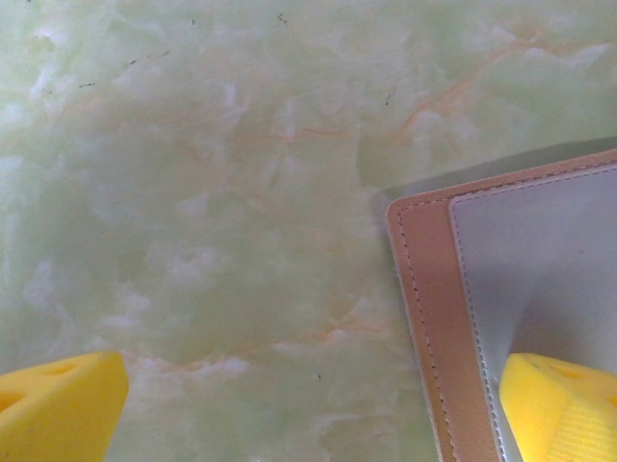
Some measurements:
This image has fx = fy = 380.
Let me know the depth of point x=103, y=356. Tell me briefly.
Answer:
Seen from the camera, point x=103, y=356 lies at a depth of 8.7 cm.
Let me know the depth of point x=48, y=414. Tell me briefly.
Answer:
Seen from the camera, point x=48, y=414 lies at a depth of 6.8 cm.
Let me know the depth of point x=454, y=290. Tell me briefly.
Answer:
Seen from the camera, point x=454, y=290 lies at a depth of 10.1 cm.
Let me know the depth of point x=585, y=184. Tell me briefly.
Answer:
Seen from the camera, point x=585, y=184 lies at a depth of 9.9 cm.
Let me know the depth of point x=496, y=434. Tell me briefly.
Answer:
Seen from the camera, point x=496, y=434 lies at a depth of 9.8 cm.
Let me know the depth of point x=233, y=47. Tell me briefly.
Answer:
Seen from the camera, point x=233, y=47 lies at a depth of 11.8 cm.
